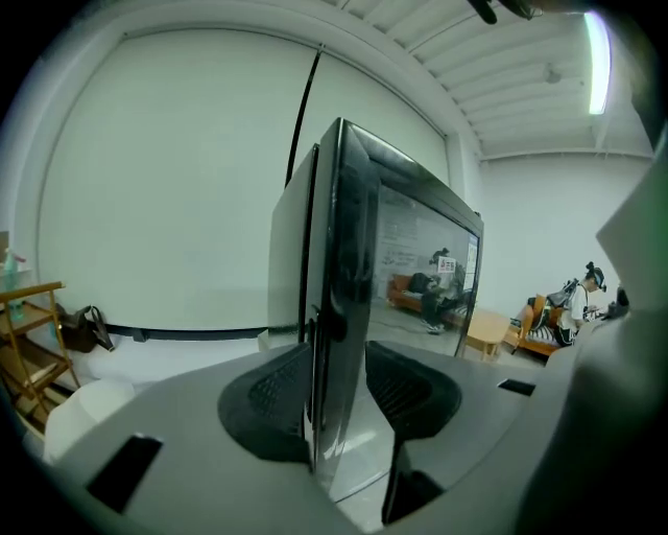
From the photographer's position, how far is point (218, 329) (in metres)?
0.659

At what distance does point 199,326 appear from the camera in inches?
23.96

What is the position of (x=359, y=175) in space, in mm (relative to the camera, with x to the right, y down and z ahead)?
(17, -65, 101)

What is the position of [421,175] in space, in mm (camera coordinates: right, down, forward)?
(81, -87, 125)

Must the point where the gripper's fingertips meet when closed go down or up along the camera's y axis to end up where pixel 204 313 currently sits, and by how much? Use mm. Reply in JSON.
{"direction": "down", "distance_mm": 172}

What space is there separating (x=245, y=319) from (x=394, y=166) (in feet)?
2.833

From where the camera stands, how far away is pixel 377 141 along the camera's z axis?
10.5cm

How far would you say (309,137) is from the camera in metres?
0.751

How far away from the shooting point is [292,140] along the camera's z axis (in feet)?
2.304

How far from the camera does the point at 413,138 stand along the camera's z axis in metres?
1.148

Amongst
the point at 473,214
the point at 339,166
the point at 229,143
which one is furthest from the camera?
the point at 229,143

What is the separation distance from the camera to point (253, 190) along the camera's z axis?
25.96 inches

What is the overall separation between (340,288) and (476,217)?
25.8cm

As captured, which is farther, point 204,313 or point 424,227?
point 204,313

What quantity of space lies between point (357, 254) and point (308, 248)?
41mm

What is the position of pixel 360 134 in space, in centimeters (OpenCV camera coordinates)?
(2.0, -10.2, 9.9)

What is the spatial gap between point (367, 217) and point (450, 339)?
0.230 meters

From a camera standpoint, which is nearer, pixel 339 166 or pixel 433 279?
pixel 339 166

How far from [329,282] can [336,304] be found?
0.016 meters

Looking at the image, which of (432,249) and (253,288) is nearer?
(432,249)

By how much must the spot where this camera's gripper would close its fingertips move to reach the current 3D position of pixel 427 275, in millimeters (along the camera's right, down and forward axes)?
(84, -45, 34)

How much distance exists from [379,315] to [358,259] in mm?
53

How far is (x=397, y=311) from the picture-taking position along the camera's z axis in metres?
0.132

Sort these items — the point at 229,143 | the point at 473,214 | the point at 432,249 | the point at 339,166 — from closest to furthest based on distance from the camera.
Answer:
the point at 339,166
the point at 432,249
the point at 473,214
the point at 229,143

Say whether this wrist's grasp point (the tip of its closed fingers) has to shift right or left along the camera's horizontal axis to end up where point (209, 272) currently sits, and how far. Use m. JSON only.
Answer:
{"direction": "left", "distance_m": 0.587}

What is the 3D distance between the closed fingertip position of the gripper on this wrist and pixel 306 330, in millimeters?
33

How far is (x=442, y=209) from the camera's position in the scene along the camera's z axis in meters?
0.143
